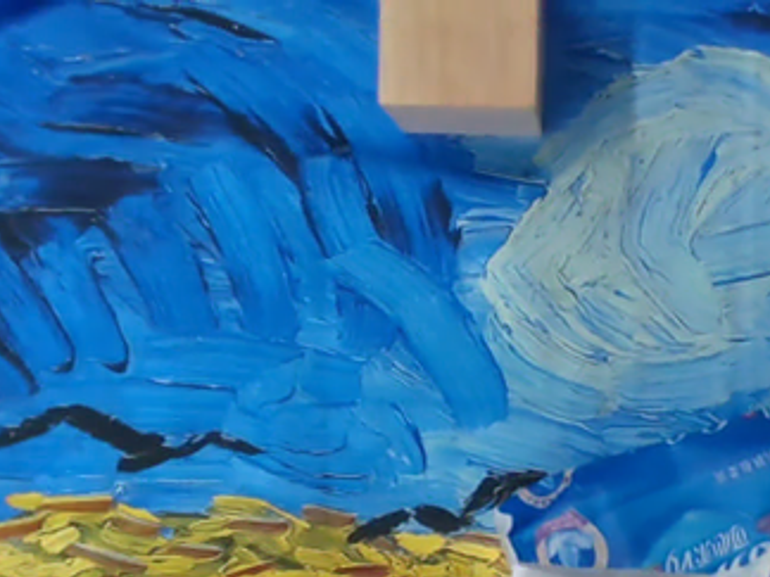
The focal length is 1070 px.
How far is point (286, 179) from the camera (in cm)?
45.8
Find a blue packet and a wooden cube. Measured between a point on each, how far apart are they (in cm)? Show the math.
Blue packet: at (683, 506), depth: about 41.9 cm
Wooden cube: at (462, 46), depth: about 39.7 cm
Offset in the image plane: about 19.2 cm
Depth offset = 41.9 - 39.7 = 2.2 cm
Distance = sqrt(offset in the image plane^2 + depth offset^2) = sqrt(19.2^2 + 2.2^2) = 19.3 cm
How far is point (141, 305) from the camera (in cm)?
46.8
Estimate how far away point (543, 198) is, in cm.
45.1
